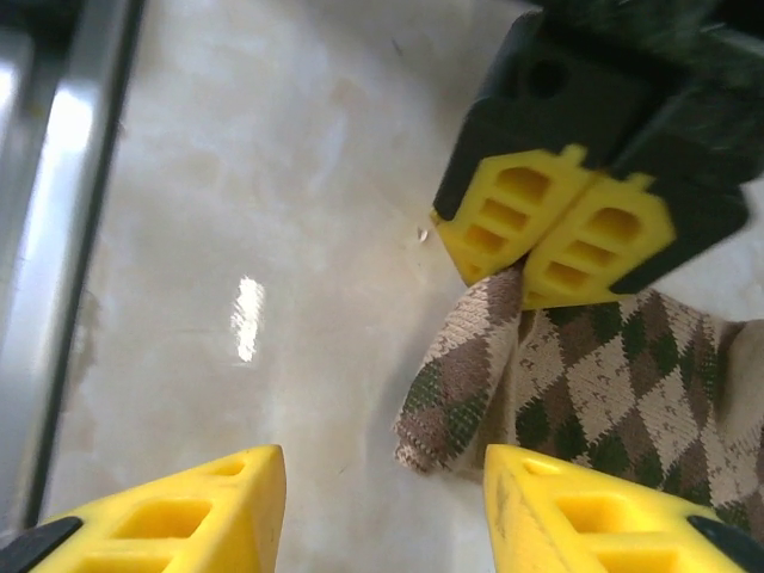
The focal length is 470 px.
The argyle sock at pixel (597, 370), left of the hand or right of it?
right
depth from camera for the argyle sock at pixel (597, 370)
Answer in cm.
14.7 cm
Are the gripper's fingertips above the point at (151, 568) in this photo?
yes
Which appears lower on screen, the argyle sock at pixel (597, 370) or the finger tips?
the finger tips
